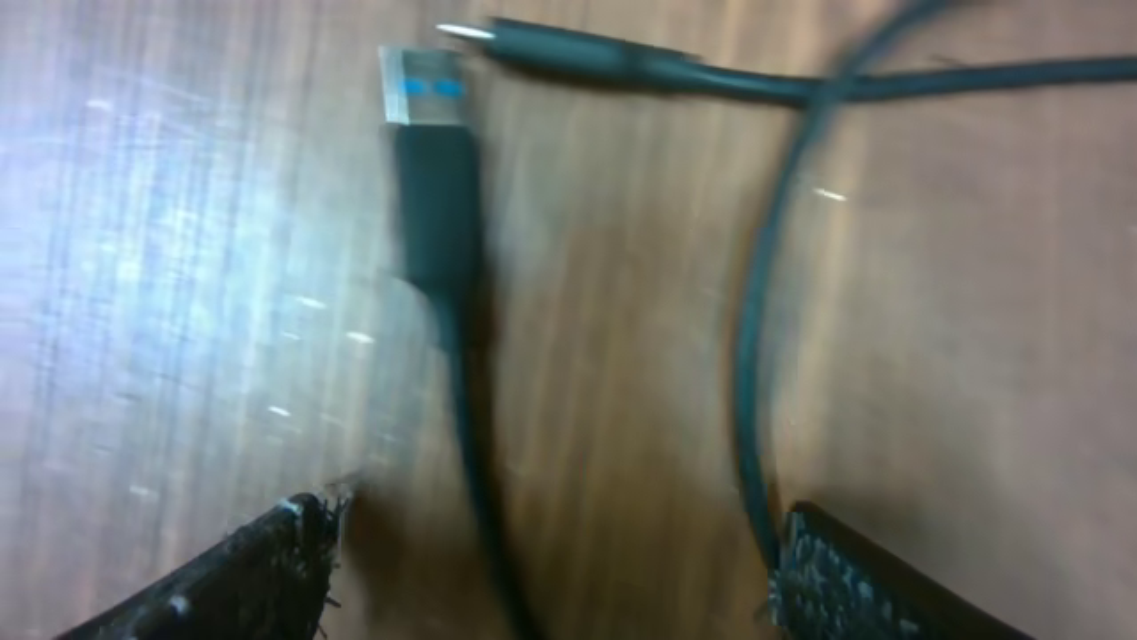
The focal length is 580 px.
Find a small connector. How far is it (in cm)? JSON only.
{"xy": [423, 86], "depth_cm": 10.0}
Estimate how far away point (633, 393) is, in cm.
10.5
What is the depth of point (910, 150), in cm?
10.4
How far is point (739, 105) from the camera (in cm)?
10.4
